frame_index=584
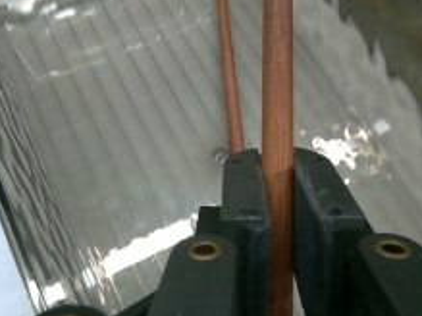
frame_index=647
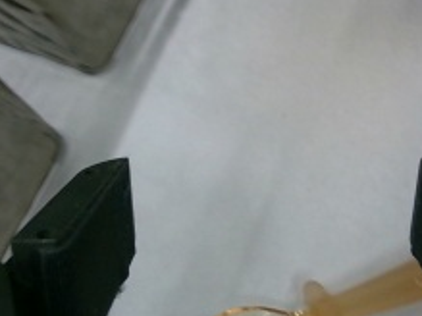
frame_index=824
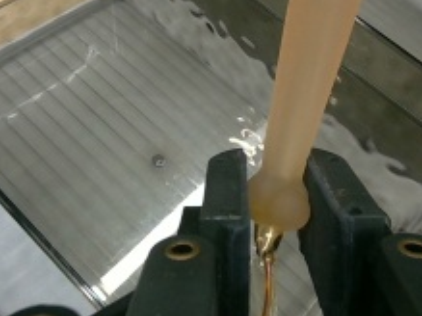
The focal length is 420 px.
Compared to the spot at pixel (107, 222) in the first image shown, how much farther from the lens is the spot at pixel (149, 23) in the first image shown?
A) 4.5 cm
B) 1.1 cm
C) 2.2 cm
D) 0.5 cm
A) 4.5 cm
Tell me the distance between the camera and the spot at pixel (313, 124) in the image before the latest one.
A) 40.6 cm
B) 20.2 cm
B) 20.2 cm
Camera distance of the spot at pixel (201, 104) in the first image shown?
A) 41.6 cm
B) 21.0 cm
B) 21.0 cm
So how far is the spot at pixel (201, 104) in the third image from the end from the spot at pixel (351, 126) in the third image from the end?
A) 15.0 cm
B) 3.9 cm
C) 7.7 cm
C) 7.7 cm
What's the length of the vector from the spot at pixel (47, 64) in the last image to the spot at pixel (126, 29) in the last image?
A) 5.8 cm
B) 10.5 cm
A) 5.8 cm
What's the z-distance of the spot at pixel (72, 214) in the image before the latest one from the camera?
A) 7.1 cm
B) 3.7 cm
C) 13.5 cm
A) 7.1 cm
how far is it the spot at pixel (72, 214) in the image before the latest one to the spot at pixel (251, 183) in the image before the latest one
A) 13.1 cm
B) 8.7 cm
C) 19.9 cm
A) 13.1 cm
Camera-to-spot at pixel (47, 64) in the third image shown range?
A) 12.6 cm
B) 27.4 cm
B) 27.4 cm
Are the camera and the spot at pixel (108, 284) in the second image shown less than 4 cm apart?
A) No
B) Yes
A) No
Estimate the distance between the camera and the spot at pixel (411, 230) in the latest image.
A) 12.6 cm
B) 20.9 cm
B) 20.9 cm
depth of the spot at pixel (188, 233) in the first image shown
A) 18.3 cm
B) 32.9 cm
A) 18.3 cm
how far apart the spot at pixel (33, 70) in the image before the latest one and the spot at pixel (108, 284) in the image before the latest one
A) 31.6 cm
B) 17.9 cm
B) 17.9 cm
